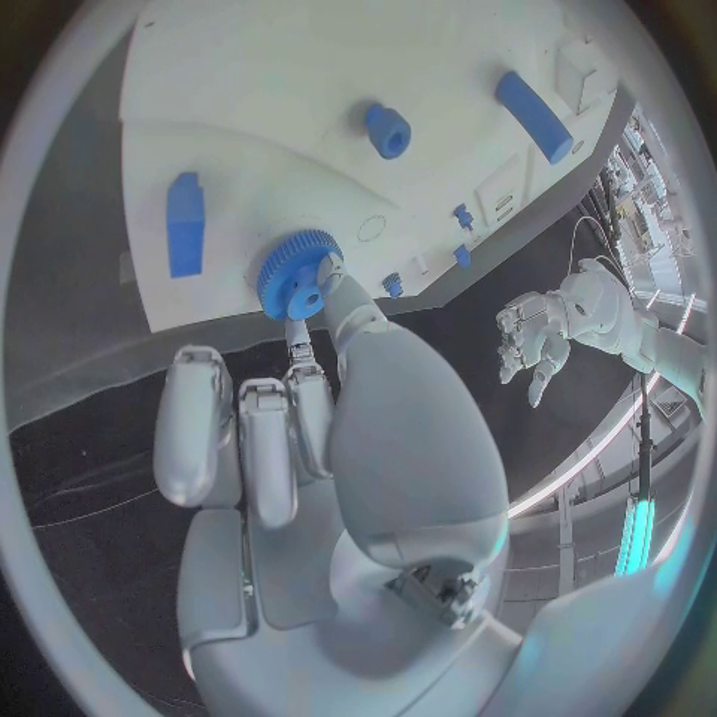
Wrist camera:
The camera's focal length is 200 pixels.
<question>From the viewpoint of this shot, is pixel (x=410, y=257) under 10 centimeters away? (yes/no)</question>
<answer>No.</answer>
